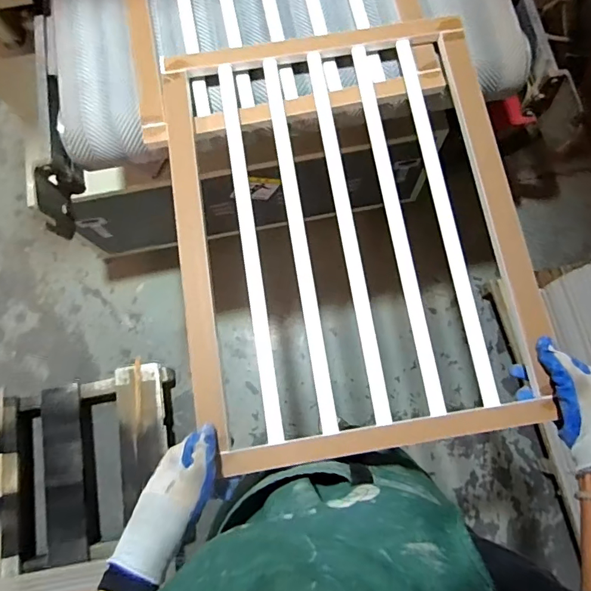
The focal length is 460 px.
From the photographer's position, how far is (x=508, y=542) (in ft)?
4.567

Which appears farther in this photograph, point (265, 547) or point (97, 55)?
point (97, 55)

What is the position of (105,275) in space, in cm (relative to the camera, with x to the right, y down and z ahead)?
(-69.1, -7.5, 168.2)

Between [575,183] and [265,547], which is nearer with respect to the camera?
[265,547]

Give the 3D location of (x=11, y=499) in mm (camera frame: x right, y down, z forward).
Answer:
(-877, 629, 1452)

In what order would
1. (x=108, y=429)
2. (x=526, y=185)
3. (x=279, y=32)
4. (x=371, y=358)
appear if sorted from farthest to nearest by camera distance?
(x=526, y=185), (x=108, y=429), (x=279, y=32), (x=371, y=358)

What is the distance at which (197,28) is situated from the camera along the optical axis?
756 millimetres

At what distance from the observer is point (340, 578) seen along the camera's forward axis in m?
0.280

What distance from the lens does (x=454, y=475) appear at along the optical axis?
4.769 feet

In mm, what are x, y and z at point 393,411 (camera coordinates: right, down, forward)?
(127, 149, 588)

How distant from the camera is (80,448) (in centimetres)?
146.2

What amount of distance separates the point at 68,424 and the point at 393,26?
4.648 feet

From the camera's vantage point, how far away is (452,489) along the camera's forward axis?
144.4cm

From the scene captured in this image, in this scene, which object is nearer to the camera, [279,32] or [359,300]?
[359,300]

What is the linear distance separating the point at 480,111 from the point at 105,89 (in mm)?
594

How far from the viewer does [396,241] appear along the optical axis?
24.81 inches

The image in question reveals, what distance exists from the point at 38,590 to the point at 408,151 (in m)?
1.574

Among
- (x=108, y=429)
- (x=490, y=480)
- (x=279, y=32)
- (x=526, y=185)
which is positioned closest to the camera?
(x=279, y=32)

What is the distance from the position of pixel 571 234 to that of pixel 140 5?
5.174 feet

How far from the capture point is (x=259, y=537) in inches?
13.49

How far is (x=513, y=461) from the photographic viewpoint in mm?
1452

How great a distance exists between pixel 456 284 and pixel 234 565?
44.3cm

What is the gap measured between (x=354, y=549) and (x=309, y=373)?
0.299 metres
